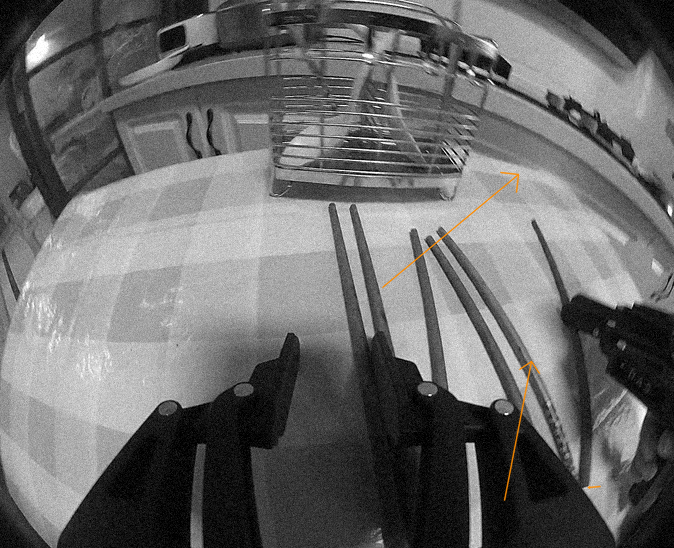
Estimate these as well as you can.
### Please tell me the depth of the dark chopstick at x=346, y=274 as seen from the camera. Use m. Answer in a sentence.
It's roughly 0.158 m from the lens.

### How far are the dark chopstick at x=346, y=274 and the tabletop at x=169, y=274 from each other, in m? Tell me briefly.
Roughly 0.122 m.

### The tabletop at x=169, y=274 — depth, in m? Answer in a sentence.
The tabletop at x=169, y=274 sits about 0.154 m away.

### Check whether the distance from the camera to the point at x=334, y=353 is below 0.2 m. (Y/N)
Y.

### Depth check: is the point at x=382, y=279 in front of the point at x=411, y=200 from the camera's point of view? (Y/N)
Y.

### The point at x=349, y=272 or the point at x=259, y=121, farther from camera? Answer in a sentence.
The point at x=259, y=121, it's more distant.

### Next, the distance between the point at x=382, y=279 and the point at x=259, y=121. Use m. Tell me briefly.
Estimated: 0.437 m.

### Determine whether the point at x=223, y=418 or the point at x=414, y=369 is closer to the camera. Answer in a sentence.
The nearer one is the point at x=223, y=418.

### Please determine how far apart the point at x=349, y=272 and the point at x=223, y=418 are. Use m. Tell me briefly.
Best guess: 0.114 m.

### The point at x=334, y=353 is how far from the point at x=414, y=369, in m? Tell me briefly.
Roughly 0.050 m.

